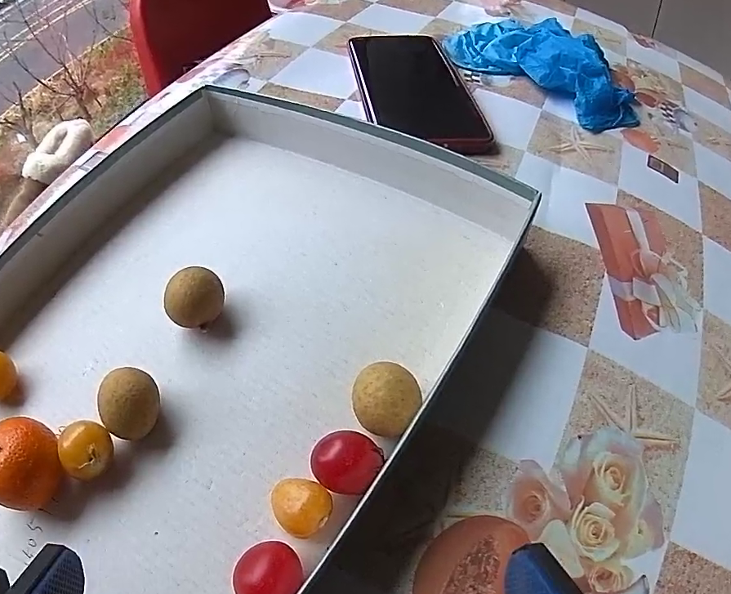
The camera is separated from the point at (589, 556) by 0.160 m.
Between the point at (30, 283) and the point at (524, 138), the nearer to the camera turns out to be the point at (30, 283).
The camera sees the point at (390, 246) at a depth of 0.243 m.
